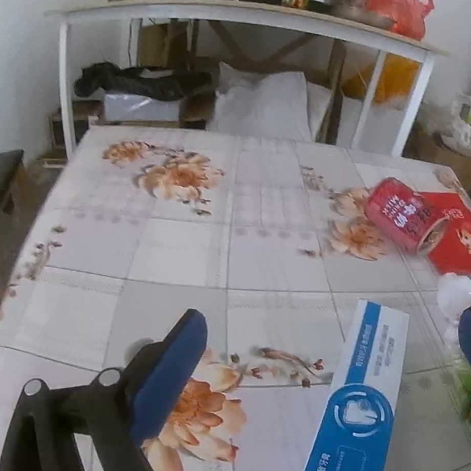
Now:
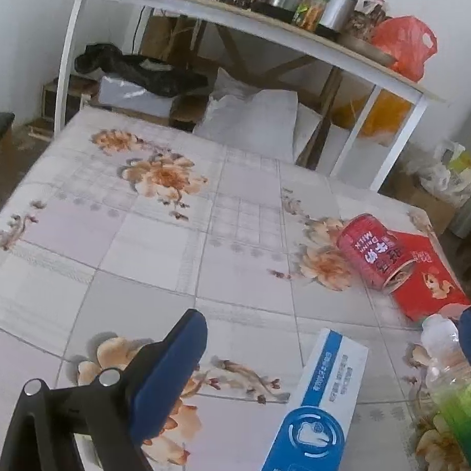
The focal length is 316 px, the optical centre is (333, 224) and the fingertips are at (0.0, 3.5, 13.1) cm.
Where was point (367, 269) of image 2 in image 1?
[398, 234]
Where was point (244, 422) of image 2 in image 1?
[290, 408]
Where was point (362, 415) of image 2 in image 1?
[410, 385]
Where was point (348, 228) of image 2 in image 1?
[373, 195]
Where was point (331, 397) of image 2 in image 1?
[375, 371]
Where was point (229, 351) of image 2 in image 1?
[267, 338]
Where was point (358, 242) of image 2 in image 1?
[386, 208]
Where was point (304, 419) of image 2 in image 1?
[349, 398]
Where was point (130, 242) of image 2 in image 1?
[154, 247]
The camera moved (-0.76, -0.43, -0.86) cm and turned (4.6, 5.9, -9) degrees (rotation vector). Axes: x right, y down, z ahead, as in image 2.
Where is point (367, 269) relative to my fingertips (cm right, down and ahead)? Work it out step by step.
Match in image 1: (398, 234)
Lens distortion: small
With the camera's turn undone = (398, 234) rotated by (-4.6, -5.9, 9) degrees = (361, 267)
Shift in x = 361 − 367 = -6 px, too small to triangulate
Depth ≈ 37.2 cm
Right of the camera = (x − centre x) × depth / focal length = (367 − 333) × 37.2 / 316 = 4.0 cm
Down from the camera = (y − centre y) × depth / focal length = (269 − 224) × 37.2 / 316 = 5.3 cm
From the fingertips = (right, down, depth) − fingertips = (4.0, 5.3, 37.2) − (0.0, 3.5, 13.1) = (4.0, 1.8, 24.1) cm
Is that point where the fingertips would close? no
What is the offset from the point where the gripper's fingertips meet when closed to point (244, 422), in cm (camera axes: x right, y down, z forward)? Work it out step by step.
Match in image 1: (290, 408)
Lens distortion: too large to triangulate
Depth ≈ 18.8 cm
Right of the camera ≈ -6.3 cm
Down from the camera ≈ 14.2 cm
From the fingertips = (right, down, depth) − fingertips = (-6.3, 14.2, 18.8) − (0.0, 3.5, 13.1) = (-6.3, 10.7, 5.7) cm
Is that point where the fingertips would close? no
